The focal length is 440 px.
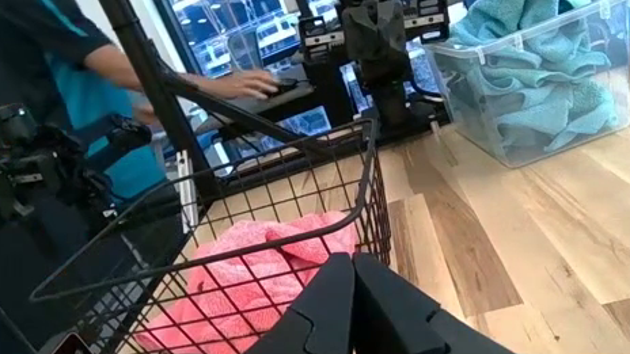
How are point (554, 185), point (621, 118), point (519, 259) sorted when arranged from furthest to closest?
point (621, 118) > point (554, 185) > point (519, 259)

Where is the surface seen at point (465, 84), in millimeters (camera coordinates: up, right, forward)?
(113, 184, 542)

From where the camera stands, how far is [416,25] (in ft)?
1.86

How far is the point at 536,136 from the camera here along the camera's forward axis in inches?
19.42

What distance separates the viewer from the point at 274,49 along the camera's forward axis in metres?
3.69

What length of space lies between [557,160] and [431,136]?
23.7cm

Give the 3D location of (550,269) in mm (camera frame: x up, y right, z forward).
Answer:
(-72, 185, 339)

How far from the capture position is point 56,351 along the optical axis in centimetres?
40.6

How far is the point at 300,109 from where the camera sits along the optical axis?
121.6cm

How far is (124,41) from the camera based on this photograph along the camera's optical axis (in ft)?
2.33

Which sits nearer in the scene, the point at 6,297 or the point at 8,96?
the point at 6,297

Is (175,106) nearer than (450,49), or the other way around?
(450,49)

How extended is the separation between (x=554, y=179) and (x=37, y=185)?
0.71m

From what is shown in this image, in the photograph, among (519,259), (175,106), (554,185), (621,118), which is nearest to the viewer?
(519,259)

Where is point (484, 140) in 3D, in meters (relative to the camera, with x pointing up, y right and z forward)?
(0.047, 0.219, 0.569)

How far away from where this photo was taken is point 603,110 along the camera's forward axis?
0.49m

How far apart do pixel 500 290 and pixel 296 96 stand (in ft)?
3.08

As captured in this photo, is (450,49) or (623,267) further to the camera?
(450,49)

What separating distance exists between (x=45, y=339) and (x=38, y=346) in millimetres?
76

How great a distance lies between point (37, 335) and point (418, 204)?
2.40 metres

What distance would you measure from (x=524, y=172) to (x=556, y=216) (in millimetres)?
102

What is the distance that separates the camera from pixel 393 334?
6.8 centimetres

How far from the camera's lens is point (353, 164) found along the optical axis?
0.72m
